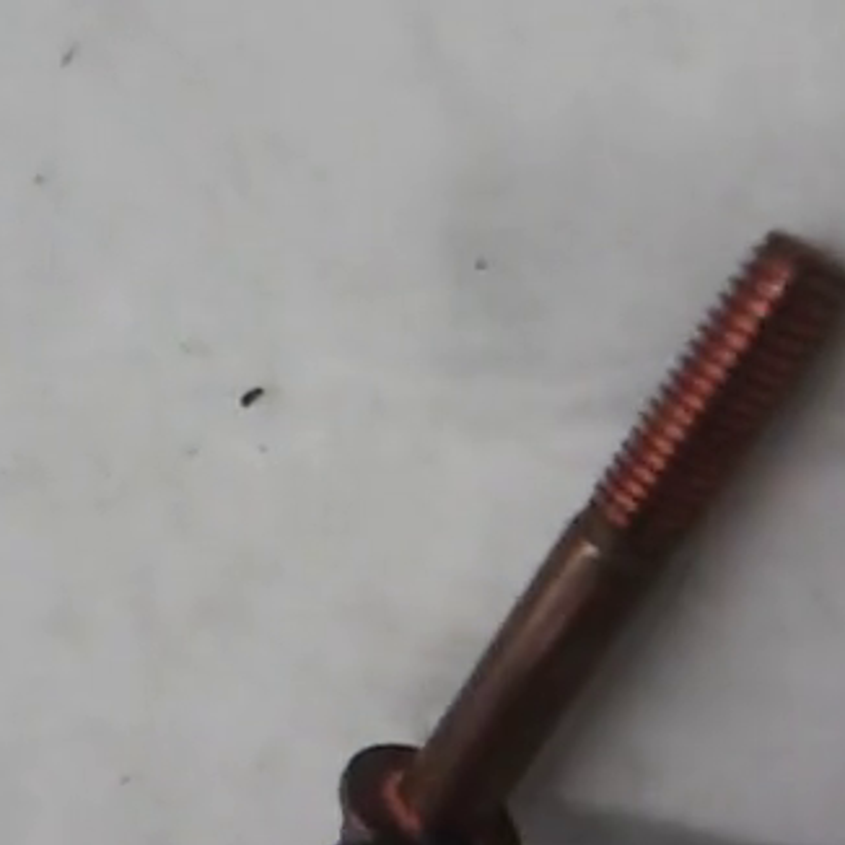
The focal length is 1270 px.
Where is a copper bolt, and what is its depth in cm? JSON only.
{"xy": [755, 348], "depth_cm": 9.7}
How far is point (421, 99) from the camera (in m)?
0.11
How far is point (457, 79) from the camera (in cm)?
10.7
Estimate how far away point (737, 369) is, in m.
0.10
